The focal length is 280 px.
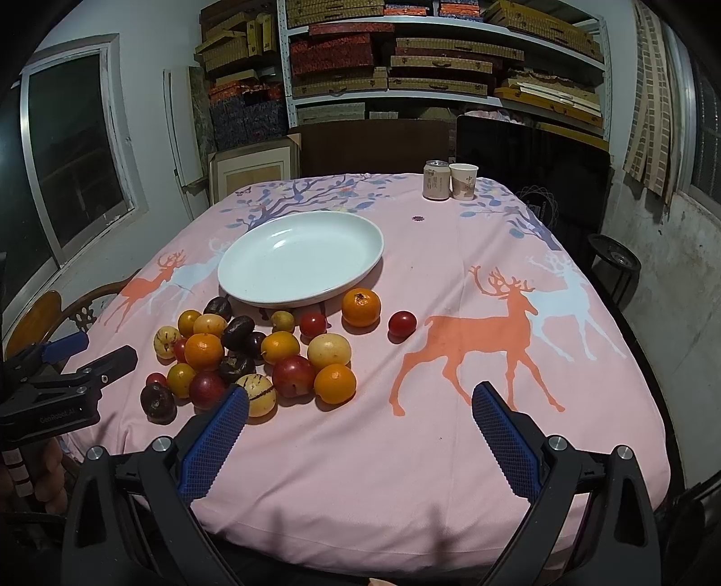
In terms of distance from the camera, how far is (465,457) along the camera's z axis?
191 millimetres

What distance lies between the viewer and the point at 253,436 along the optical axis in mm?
217

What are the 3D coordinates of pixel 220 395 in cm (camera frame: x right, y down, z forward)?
(-13.4, 8.2, 22.8)

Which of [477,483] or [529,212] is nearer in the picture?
[477,483]

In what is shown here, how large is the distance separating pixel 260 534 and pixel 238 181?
176.7 centimetres

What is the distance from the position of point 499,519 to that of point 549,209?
1629 mm

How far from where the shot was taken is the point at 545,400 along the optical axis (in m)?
0.218

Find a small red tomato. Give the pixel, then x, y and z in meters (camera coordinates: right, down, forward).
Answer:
(402, 323), at (0.043, 0.017, 0.292)

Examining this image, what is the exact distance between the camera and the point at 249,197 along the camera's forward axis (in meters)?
0.733

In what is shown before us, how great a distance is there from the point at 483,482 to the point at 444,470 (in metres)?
0.034

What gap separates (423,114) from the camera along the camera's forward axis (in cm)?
125.6

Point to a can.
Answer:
(436, 180)

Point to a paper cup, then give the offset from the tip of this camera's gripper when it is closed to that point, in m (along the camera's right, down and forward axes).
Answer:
(463, 181), offset (0.238, -0.337, 0.453)

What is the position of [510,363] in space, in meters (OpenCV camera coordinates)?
(0.158, 0.060, 0.261)

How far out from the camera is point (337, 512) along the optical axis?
16.3cm

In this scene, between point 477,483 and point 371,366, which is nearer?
point 477,483

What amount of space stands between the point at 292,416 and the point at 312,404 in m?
0.022

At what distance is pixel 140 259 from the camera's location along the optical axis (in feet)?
3.767

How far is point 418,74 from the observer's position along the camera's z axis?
105.9cm

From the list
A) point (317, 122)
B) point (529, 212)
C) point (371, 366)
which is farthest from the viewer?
point (317, 122)
